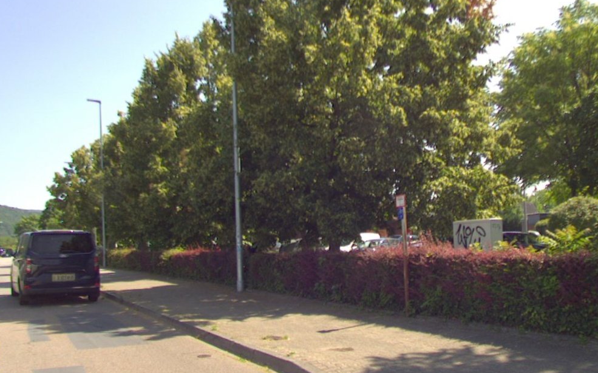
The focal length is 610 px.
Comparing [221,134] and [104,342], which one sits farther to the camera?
[221,134]

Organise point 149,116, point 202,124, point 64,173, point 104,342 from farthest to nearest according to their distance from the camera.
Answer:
point 64,173 > point 149,116 > point 202,124 > point 104,342

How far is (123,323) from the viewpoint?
39.9 ft

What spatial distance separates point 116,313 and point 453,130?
9.08 m

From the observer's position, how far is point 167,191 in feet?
81.8

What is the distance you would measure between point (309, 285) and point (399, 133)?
3780 mm

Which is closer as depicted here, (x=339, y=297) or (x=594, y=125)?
(x=339, y=297)

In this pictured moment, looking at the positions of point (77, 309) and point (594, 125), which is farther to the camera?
point (594, 125)

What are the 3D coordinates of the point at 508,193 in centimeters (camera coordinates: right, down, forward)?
(488, 16, 1394)

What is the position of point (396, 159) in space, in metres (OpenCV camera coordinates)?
(2.11, -0.57, 13.14)

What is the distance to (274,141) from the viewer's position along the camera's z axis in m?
14.1

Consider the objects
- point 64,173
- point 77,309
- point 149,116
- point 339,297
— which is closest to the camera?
point 339,297

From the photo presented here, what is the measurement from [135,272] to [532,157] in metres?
19.1

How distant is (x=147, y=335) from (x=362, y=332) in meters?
3.80

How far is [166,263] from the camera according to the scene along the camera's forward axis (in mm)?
23724

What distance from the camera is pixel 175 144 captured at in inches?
1067

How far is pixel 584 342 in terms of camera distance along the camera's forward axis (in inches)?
281

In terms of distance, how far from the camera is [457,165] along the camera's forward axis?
1620 centimetres

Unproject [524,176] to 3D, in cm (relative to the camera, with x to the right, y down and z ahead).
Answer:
(935, -38, 2481)

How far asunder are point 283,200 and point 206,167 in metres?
4.79

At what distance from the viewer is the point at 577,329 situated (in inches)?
290

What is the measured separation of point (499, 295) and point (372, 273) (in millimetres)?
3076

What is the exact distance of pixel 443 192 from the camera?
13583 millimetres
